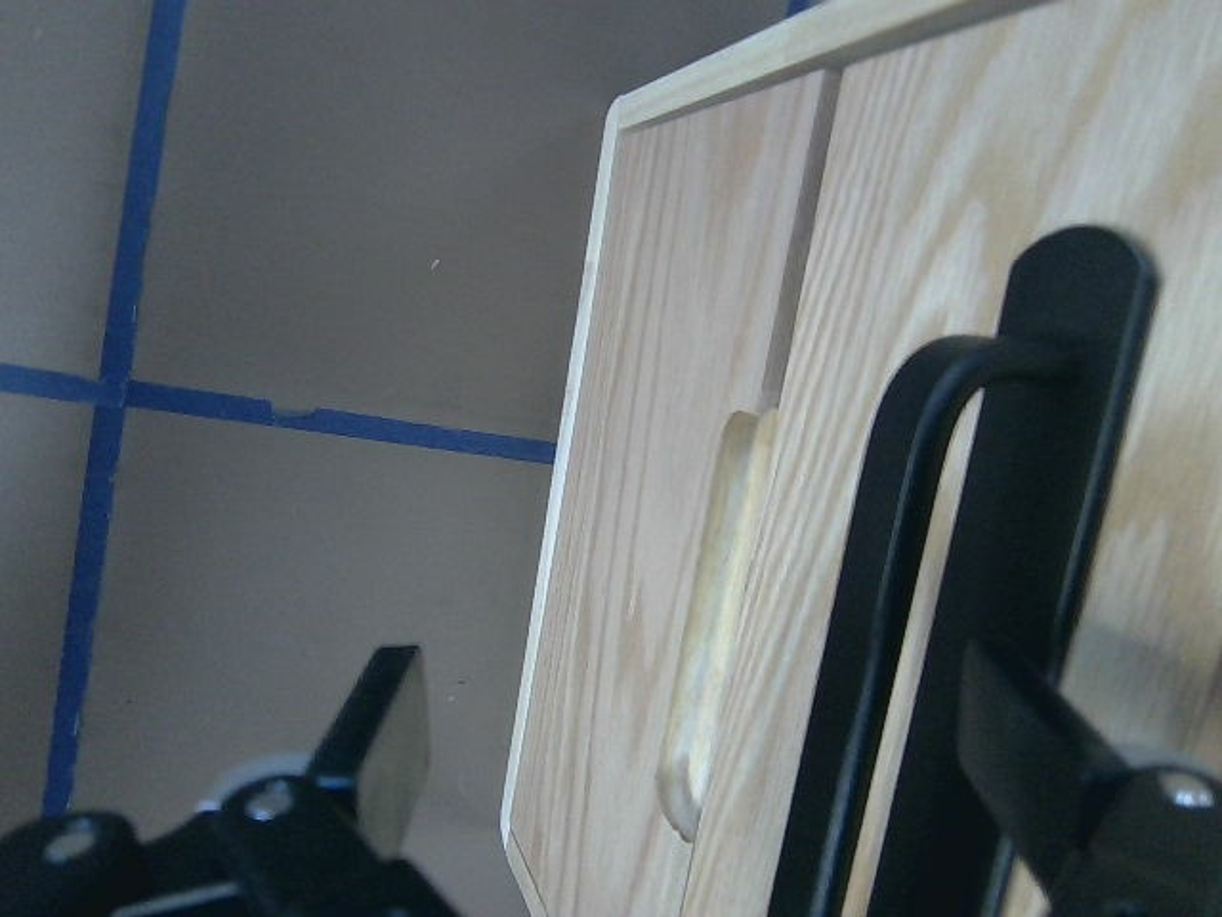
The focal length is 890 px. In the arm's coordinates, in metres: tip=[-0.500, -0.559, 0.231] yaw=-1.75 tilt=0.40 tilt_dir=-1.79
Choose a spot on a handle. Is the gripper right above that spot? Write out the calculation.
Handle: at (898, 633)
Where the gripper would land: (444, 437)
Error right in the image ≈ 0.026 m
Error up in the image ≈ 0.012 m (measured parallel to the ground, though from here the point appears below the landing spot)
Image right, in the arm's axes = (cos(yaw), sin(yaw)) = (cos(-1.75), sin(-1.75)) = (-0.178, -0.984)
Image up, in the arm's axes = (-sin(yaw), cos(yaw)) = (0.984, -0.178)
Move = error right · image right + error up · image up = 0.026 · (-0.178, -0.984) + 0.012 · (0.984, -0.178) = (0.007, -0.028) m
New position = tip + move = (-0.500, -0.559) + (0.007, -0.028) = (-0.493, -0.587) m
Distance to move = √(0.007² + (-0.028)²) = 0.029 m
Lined up (within 0.02 m)? 0.029 ≥ 0.02, so no
